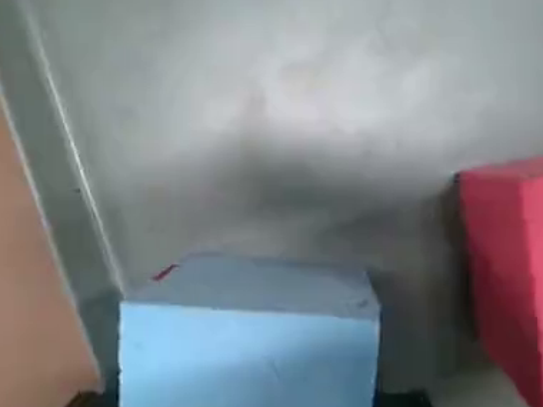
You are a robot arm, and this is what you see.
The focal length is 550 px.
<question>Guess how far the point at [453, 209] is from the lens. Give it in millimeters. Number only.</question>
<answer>181</answer>
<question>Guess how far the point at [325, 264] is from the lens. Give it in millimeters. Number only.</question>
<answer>183</answer>
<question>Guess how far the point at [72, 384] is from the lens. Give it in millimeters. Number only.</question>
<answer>197</answer>
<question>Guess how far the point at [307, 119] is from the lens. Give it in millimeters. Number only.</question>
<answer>183</answer>
